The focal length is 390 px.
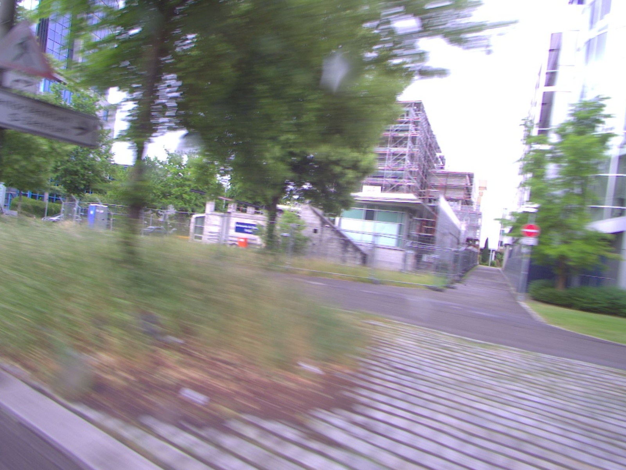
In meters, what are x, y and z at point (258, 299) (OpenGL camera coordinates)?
(-0.73, -0.83, -5.11)

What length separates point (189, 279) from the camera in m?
5.25

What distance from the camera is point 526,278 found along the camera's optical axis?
2387 centimetres

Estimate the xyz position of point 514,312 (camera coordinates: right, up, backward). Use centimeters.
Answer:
(653, -241, -1277)

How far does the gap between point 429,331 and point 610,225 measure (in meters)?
17.1

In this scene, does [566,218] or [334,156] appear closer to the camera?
[334,156]

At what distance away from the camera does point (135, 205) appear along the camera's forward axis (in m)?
5.05

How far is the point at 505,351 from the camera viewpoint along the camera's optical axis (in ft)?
21.4

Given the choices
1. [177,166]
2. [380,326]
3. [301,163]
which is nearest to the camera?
[380,326]

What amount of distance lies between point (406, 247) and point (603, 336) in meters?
17.4

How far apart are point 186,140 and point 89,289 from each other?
3.02m

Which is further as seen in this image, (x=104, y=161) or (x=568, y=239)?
(x=104, y=161)

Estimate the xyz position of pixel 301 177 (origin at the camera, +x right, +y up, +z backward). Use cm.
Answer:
(-53, 254, -1793)

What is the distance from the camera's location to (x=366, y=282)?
15.9 m

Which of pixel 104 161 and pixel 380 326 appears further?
pixel 104 161

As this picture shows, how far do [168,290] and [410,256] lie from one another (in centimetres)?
2539

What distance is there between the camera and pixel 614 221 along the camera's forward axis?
19185 mm

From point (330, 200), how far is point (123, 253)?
15584 millimetres

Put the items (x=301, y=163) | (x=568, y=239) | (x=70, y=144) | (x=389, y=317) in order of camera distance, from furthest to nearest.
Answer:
(x=568, y=239), (x=301, y=163), (x=389, y=317), (x=70, y=144)

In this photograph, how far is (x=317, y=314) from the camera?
20.4 ft

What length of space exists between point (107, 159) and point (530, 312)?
3508 centimetres

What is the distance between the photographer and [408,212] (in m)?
28.9

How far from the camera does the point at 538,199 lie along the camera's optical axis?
19488 mm
